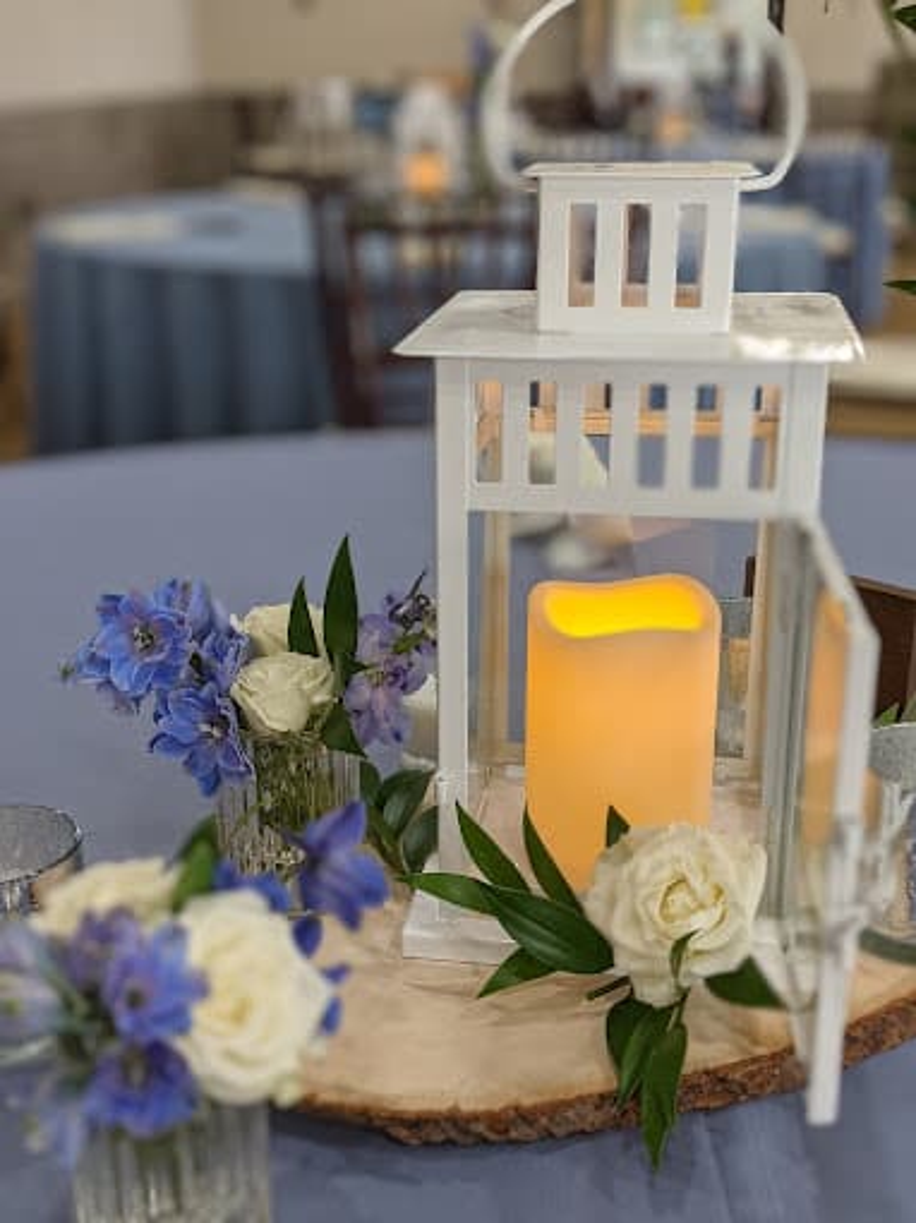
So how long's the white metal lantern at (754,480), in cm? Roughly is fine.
41 centimeters or so.
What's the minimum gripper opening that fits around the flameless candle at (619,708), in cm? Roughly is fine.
I'd put it at 7 centimeters.
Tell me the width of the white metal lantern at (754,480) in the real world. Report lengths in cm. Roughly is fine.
14 centimeters or so.
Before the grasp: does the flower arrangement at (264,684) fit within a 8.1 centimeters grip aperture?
no
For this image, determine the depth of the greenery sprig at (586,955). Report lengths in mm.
835 millimeters or so.
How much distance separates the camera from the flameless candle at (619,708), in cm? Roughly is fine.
I'd estimate 85 centimeters.
